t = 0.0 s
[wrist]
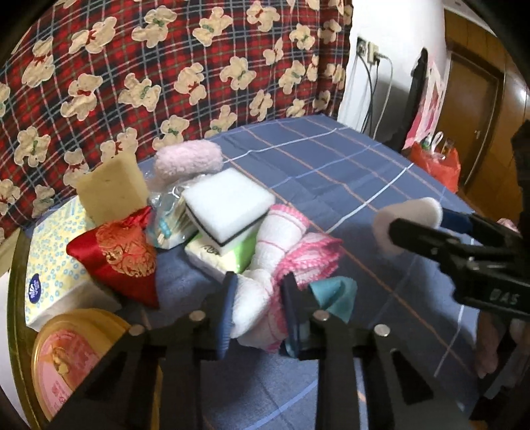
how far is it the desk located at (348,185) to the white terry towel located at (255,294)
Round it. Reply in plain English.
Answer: Measured point to point, the desk located at (348,185) and the white terry towel located at (255,294) are 22 centimeters apart.
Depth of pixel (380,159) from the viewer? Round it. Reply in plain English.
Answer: The distance between the lens and pixel (380,159) is 33 centimeters.
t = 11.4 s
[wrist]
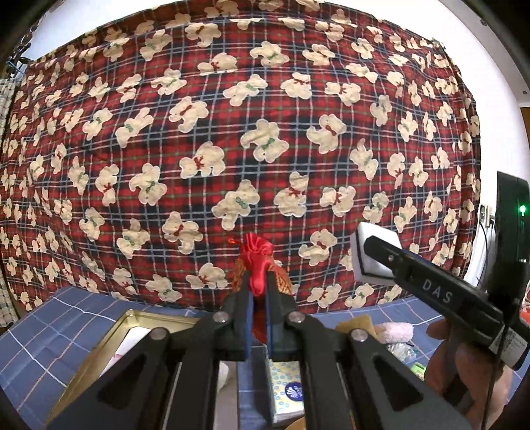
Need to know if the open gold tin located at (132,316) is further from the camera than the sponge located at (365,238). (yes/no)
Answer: yes
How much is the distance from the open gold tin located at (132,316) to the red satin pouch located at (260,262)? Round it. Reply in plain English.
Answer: The direct distance between the open gold tin located at (132,316) and the red satin pouch located at (260,262) works out to 28 centimeters.
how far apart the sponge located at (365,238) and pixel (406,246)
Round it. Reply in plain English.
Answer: The 3D distance between the sponge located at (365,238) and pixel (406,246) comes to 34 centimeters.
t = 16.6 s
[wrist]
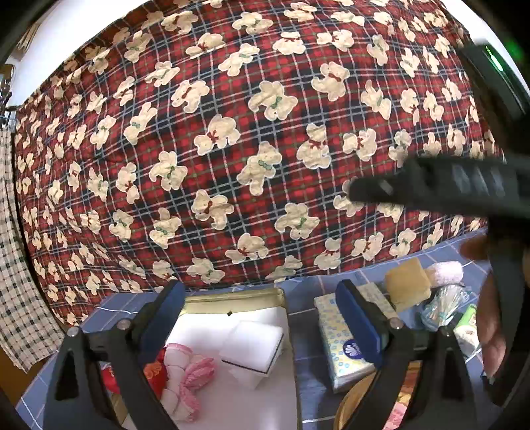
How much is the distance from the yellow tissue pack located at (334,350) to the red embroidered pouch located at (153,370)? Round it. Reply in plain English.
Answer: Straight-line distance, the yellow tissue pack located at (334,350) to the red embroidered pouch located at (153,370): 19 centimeters.
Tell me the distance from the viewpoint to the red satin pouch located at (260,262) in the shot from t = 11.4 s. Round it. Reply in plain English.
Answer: The red satin pouch located at (260,262) in the shot from t = 11.4 s has a depth from the camera of 16 centimeters.
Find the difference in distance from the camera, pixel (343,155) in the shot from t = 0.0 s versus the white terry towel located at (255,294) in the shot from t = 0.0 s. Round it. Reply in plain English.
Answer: Pixel (343,155) in the shot from t = 0.0 s is more remote from the camera than the white terry towel located at (255,294) in the shot from t = 0.0 s by 22 centimeters.
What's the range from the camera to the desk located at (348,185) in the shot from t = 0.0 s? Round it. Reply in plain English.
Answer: In camera coordinates, the desk located at (348,185) in the shot from t = 0.0 s has a depth of 26 centimeters.
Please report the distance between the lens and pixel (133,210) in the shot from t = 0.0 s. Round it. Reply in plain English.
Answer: Measured from the camera, pixel (133,210) in the shot from t = 0.0 s is 17 centimeters away.
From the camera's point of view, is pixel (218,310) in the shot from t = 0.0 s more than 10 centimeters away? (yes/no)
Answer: no
